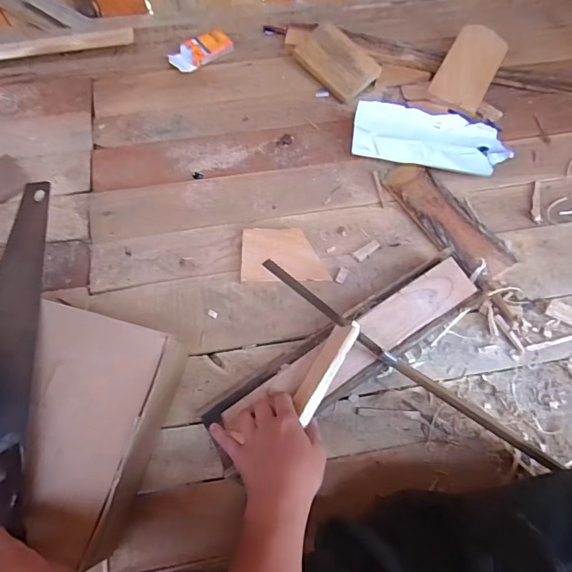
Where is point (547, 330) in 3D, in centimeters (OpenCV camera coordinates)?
(38.2, 6.4, 62.6)

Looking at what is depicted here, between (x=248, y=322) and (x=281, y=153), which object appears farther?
(x=281, y=153)

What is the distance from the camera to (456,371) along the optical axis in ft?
2.00

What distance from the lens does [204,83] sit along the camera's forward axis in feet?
2.66

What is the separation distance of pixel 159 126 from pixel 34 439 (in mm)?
557

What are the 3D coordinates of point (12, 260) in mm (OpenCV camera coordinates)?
(-354, -33, 542)

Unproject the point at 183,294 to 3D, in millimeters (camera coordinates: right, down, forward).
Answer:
(-158, 13, 648)

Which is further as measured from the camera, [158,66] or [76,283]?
[158,66]

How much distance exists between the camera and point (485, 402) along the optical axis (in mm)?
593

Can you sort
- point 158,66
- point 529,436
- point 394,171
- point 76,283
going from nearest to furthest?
point 529,436 < point 76,283 < point 394,171 < point 158,66

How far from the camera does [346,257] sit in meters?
0.68

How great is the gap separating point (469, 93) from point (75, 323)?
30.29 inches

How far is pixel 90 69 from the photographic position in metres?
0.81

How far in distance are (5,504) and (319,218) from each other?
550mm

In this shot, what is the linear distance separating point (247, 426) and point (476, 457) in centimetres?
31.5

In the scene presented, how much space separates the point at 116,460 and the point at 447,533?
34.4 cm

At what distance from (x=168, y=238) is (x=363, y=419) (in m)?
0.41

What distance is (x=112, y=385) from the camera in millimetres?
491

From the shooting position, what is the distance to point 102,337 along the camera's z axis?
0.51 meters

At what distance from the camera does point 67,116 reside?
77.2 centimetres

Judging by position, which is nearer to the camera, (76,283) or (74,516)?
(74,516)

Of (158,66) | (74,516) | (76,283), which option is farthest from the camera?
(158,66)

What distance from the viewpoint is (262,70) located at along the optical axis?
82.9cm
